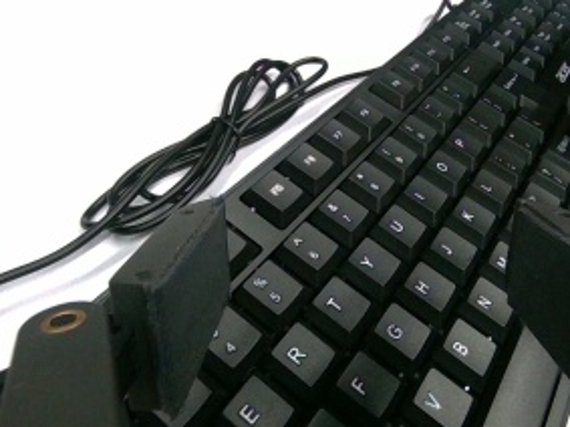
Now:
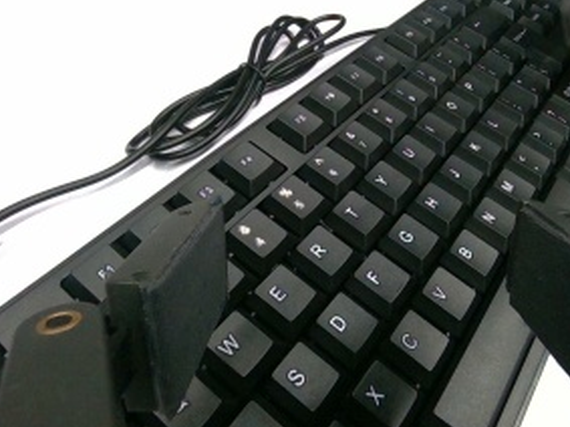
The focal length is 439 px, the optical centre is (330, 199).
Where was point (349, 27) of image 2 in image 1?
[332, 72]
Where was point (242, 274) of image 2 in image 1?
[209, 392]
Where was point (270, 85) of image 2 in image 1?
[246, 140]
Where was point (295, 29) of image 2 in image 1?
[273, 73]
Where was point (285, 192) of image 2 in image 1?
[259, 282]
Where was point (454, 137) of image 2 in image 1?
[445, 205]
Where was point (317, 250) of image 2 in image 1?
[295, 355]
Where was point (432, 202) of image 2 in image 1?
[422, 286]
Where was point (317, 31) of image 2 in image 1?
[297, 75]
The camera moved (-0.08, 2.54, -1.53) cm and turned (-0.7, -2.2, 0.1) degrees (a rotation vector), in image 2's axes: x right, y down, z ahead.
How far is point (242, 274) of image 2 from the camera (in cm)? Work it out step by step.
Same point in image 1: (209, 392)
Lens distortion: small
With the camera's turn undone = (209, 392) rotated by (0.7, 2.2, -0.1) degrees = (228, 384)
Parallax in y = 384 - 274 = 110 px
Pixels from centre = 384 - 199 = 185 px
Depth = (focal length * move down - pixels from centre * move ahead) / parallax = (439 * 2.54 - 185 * (-1.53)) / 110 = (1115.06 - (-283.05)) / 110 = 1398.11 / 110 = 12.7 cm
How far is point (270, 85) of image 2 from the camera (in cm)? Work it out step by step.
Same point in image 1: (246, 140)
Lens distortion: small
With the camera's turn undone = (246, 140) rotated by (0.7, 2.2, -0.1) degrees = (263, 135)
Parallax in y = 135 - 85 = 50 px
Pixels from centre = 135 - 199 = -64 px
Depth = (focal length * move down - pixels from centre * move ahead) / parallax = (439 * 2.54 - (-64) * (-1.53)) / 50 = (1115.06 - 97.92) / 50 = 1017.14 / 50 = 20.3 cm
